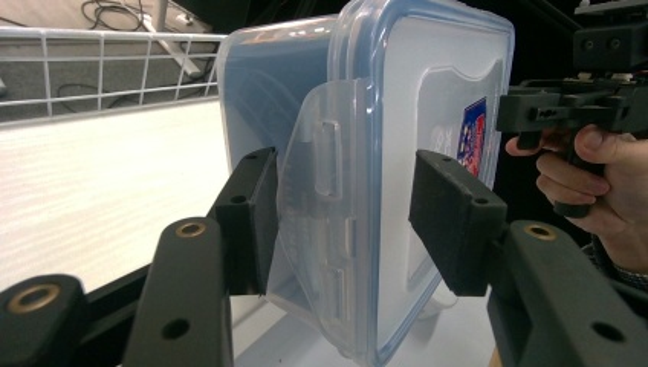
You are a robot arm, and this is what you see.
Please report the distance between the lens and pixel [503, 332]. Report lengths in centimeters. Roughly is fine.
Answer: 7 centimeters from the camera.
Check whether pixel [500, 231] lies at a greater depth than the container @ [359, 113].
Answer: no
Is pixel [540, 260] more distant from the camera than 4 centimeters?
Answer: yes
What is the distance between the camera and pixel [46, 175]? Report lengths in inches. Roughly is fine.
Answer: It's roughly 14 inches from the lens.
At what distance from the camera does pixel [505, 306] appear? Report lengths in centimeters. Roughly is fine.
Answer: Close to 7 centimeters.
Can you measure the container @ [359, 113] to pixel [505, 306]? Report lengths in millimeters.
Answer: It's about 64 millimeters.
